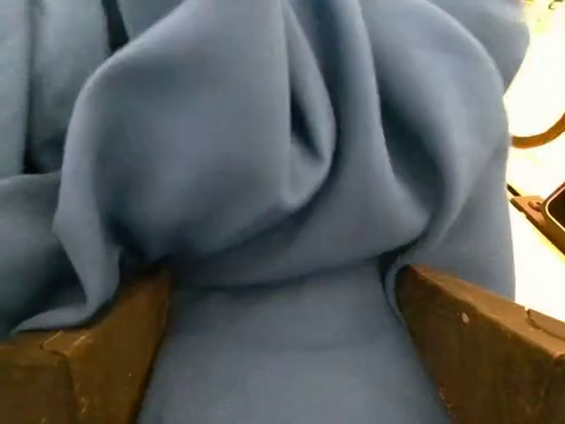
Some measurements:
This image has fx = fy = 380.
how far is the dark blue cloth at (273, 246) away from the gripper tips 2.1 cm.
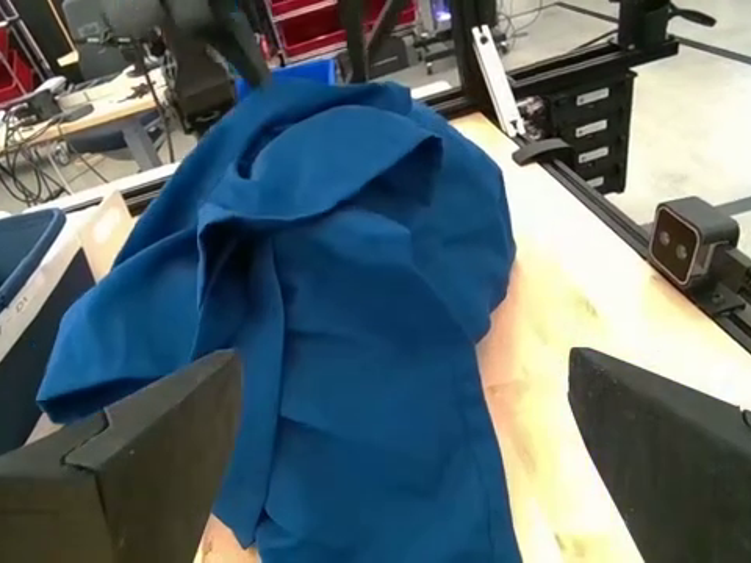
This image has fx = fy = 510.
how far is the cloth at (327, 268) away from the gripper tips 13.1 cm.
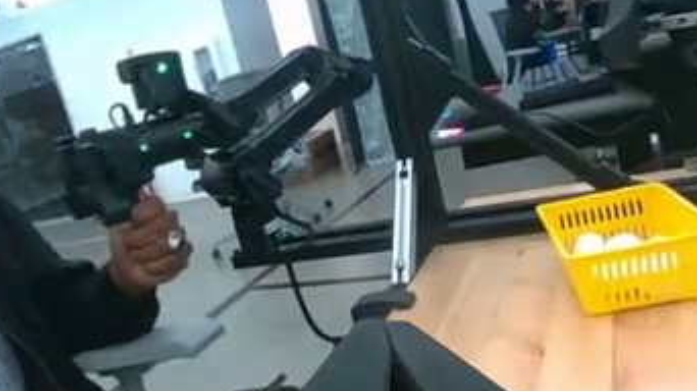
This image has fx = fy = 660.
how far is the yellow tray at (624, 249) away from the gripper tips 44.0 cm.
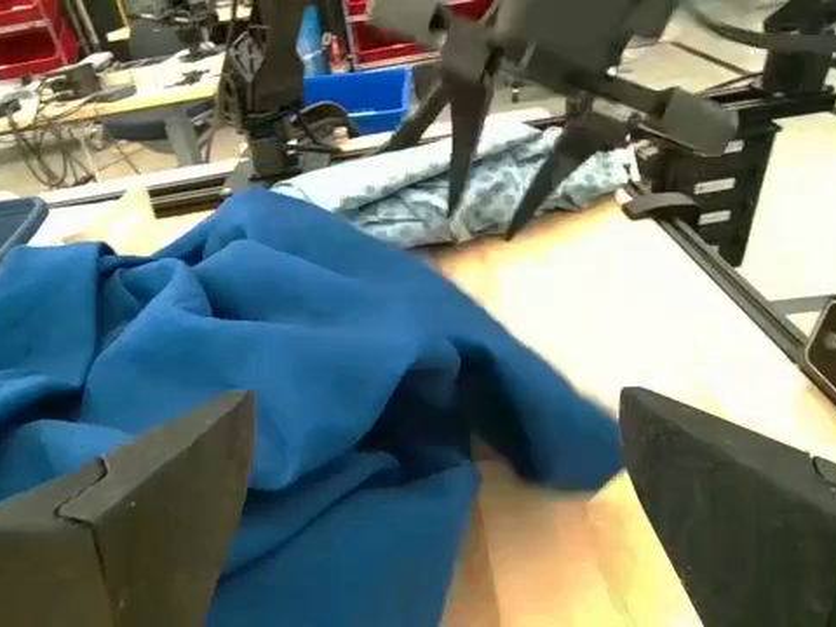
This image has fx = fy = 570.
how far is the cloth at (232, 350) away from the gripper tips 10.3 cm.
